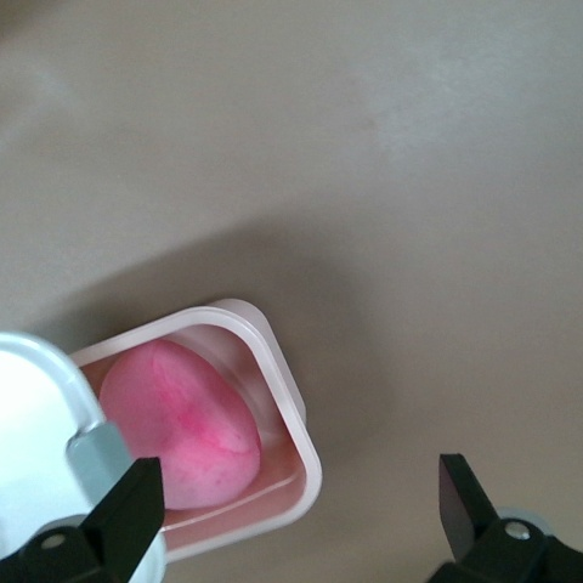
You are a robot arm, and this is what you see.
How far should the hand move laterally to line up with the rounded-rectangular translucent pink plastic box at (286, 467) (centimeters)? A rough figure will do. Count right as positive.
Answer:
-4
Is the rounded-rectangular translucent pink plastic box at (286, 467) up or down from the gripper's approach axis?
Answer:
down
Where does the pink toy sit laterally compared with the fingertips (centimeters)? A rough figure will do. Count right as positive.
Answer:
-14
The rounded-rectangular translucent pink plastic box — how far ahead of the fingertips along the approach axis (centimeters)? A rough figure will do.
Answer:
34
